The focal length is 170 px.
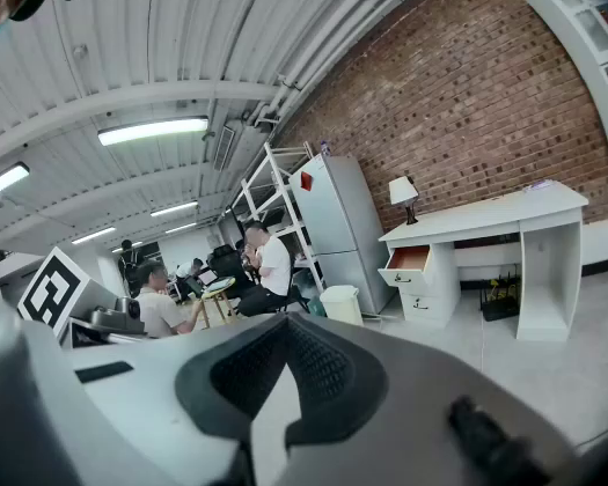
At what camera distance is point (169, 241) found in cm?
377.2

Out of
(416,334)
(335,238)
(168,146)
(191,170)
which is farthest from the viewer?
(191,170)

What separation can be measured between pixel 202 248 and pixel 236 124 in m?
3.31

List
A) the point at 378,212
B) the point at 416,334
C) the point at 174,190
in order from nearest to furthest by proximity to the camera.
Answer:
the point at 416,334
the point at 378,212
the point at 174,190

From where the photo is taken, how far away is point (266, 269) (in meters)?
1.61

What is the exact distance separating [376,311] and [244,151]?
3.09 m

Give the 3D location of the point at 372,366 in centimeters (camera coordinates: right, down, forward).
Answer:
(2.4, 4.3, 5.4)

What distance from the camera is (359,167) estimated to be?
5.554 ft

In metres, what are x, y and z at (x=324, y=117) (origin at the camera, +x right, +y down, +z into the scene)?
(0.282, -1.510, 1.810)

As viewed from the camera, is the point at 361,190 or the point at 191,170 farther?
the point at 191,170

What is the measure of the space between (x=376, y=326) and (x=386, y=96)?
2.08 m

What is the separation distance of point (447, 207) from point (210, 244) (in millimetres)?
4845

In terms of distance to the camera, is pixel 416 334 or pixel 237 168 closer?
pixel 416 334

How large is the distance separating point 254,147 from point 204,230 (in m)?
2.75

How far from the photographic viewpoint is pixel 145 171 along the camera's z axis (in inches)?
91.07

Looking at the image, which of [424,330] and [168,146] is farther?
[168,146]

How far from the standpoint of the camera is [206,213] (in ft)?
14.06

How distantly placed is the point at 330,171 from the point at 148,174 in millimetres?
3384

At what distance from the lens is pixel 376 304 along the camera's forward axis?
1.55 m

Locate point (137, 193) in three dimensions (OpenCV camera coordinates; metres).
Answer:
(-3.641, -1.006, 2.756)

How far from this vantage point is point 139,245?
142.03 inches

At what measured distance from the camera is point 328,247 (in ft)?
5.50

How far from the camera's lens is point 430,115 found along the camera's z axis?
1.06 meters
